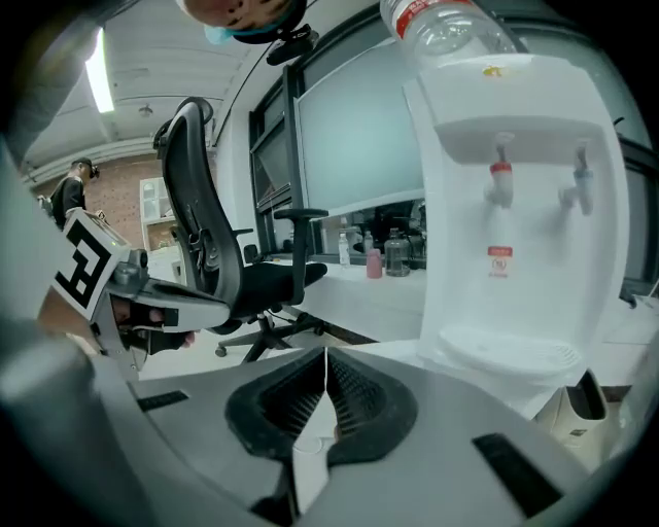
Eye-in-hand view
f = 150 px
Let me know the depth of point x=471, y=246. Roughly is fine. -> 163 millimeters
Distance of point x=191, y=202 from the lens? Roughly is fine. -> 377 millimeters
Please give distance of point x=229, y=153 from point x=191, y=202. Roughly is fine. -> 1940 millimeters
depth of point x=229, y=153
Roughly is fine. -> 1529 millimeters
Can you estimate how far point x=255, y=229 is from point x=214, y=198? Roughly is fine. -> 1710 millimeters
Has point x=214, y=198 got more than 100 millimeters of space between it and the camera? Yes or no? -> yes
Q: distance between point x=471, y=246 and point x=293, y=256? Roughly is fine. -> 466 millimeters
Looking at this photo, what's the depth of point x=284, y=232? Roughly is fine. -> 1811 millimeters
